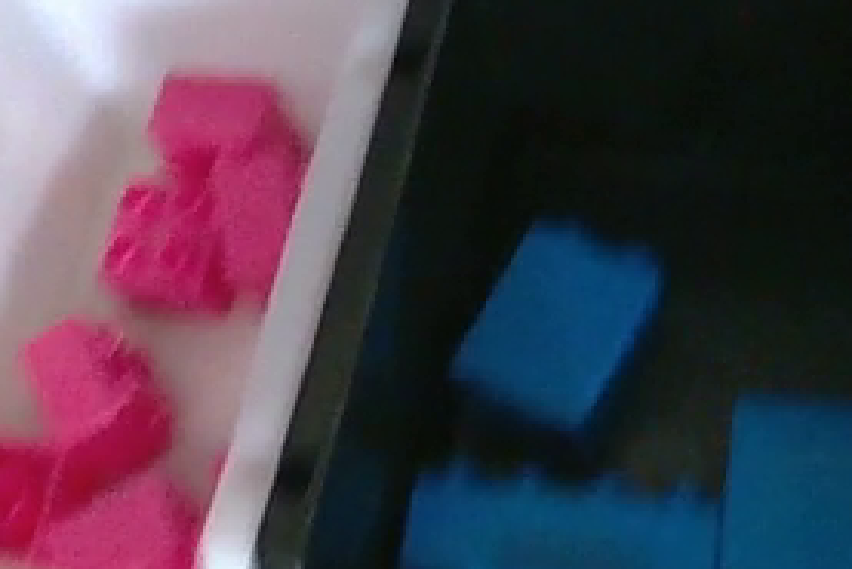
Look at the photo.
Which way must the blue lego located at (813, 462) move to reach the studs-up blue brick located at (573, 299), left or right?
left

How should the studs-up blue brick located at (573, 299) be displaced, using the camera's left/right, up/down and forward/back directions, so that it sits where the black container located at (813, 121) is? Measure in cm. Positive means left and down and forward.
-5.3, -3.9, -0.1

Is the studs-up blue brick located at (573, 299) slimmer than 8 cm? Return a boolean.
True

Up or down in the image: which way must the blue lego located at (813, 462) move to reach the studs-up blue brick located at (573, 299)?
up

